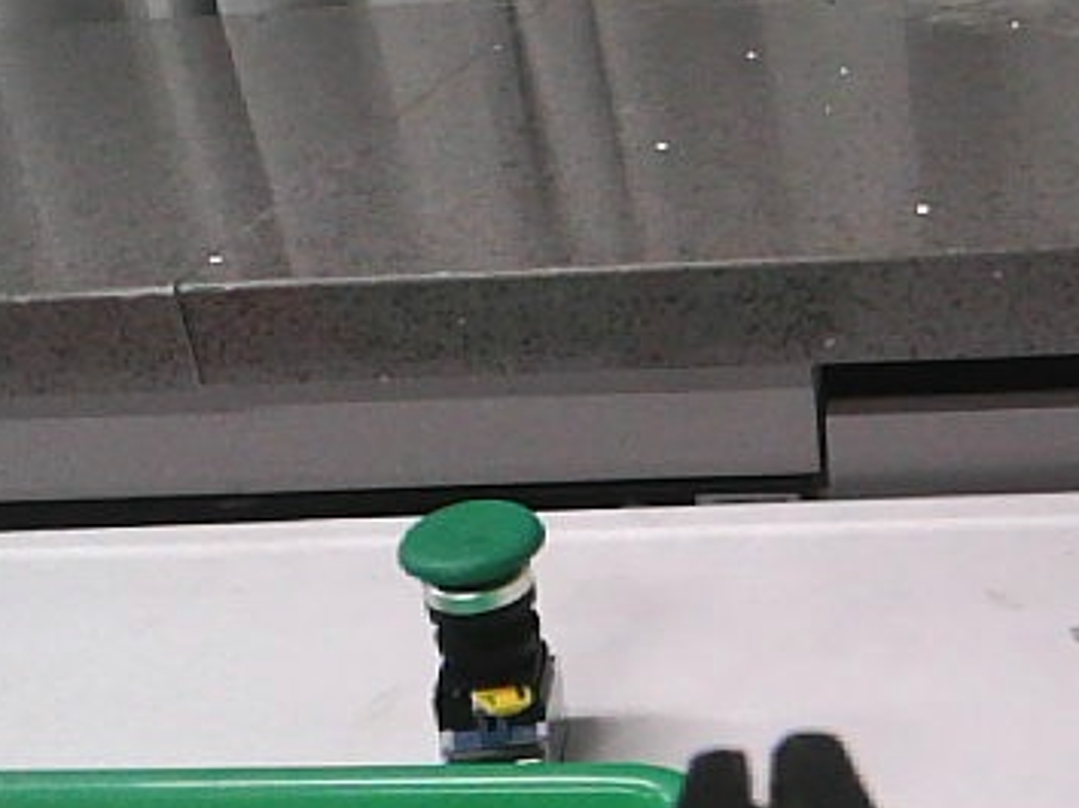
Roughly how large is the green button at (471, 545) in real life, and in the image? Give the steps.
True size ≈ 3.7 cm
Edge pixels: (400, 545), (541, 545)
Size in the image = 541 − 400 = 141 px
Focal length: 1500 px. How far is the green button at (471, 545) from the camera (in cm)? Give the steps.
Depth = focal length × true size / size in the image = 1500 × 3.7 / 141 = 39.4 cm
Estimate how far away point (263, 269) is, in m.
0.546
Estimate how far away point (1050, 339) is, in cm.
51.3
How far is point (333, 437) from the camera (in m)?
0.567
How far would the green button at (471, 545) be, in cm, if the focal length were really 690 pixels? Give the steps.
Depth = focal length × true size / size in the image = 690 × 3.7 / 141 = 18.1 cm
